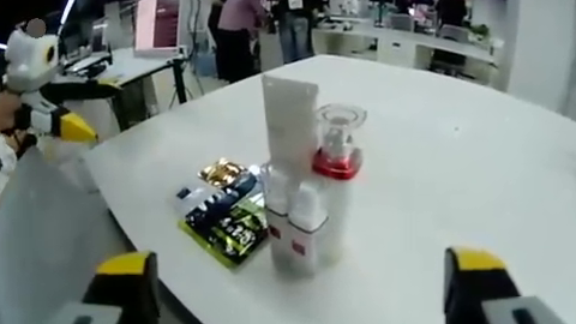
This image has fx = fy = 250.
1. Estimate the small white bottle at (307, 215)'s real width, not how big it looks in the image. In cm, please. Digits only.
3.2
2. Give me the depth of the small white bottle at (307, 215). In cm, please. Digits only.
19.4
